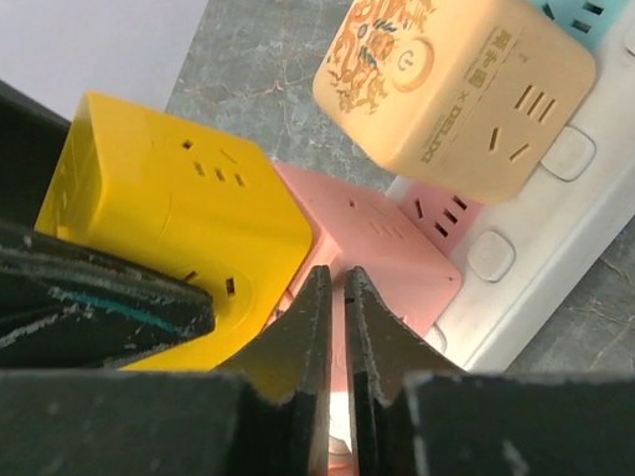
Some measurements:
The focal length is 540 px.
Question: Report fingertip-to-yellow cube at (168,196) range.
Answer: 0.051 m

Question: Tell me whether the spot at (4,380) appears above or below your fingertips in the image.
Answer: below

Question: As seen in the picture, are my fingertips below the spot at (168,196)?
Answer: yes

